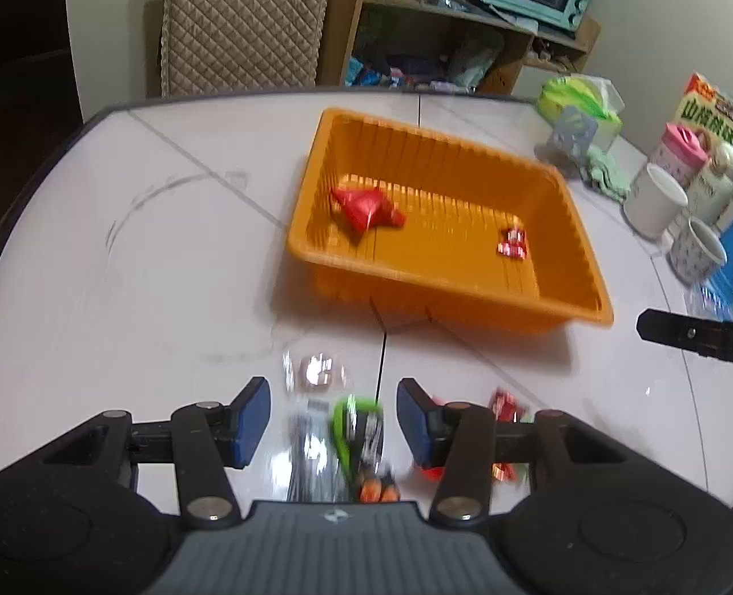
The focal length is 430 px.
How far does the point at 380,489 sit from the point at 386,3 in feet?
3.372

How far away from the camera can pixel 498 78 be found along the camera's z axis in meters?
1.229

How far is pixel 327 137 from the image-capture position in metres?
0.376

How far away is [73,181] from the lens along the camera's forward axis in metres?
0.361

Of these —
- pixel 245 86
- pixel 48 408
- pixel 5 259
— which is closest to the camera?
pixel 48 408

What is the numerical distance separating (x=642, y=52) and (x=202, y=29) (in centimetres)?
132.9

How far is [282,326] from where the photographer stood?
1.066 feet

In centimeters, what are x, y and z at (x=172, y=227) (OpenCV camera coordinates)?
(-17.6, -6.3, 35.5)

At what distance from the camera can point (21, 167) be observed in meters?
1.263

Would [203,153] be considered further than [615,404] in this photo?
Yes

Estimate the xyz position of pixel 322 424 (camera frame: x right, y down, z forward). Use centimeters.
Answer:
(-2.7, 8.1, 26.1)

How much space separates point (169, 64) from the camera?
89.1 centimetres

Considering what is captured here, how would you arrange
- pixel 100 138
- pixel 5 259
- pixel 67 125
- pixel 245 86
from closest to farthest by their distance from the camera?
pixel 5 259 < pixel 100 138 < pixel 245 86 < pixel 67 125

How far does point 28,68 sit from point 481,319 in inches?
114.42

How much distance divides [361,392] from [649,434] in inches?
11.74

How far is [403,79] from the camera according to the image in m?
1.174

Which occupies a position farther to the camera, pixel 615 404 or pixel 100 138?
pixel 100 138

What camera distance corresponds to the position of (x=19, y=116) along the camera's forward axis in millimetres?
1434

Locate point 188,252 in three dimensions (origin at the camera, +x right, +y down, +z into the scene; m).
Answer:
(-0.154, -0.039, 0.345)

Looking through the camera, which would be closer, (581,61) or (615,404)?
(615,404)

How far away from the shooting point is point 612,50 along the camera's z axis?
1.087 m

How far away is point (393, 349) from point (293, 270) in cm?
10.8

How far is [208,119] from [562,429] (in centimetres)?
51.3
